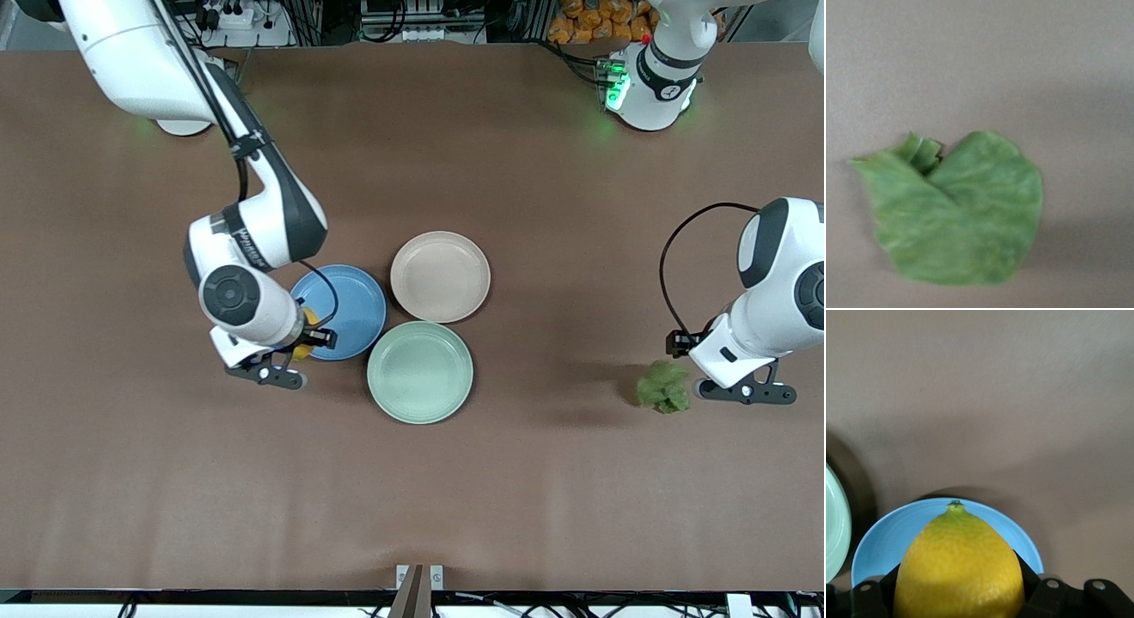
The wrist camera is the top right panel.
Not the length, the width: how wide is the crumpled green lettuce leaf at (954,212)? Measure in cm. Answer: Somewhere near 11.5 centimetres.
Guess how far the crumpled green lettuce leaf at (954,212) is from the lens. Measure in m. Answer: 0.292 metres, roughly.
